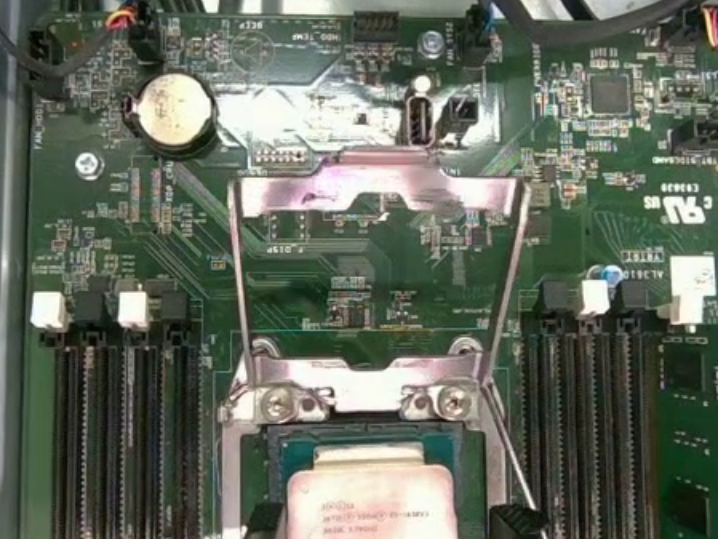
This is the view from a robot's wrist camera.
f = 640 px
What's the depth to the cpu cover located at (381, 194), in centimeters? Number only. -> 17.7
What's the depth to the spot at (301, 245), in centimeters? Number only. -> 17.4
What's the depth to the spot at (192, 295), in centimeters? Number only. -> 17.0
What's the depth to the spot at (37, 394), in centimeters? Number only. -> 16.3
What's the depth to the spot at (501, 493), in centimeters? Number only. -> 16.8
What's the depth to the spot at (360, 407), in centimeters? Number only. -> 16.5
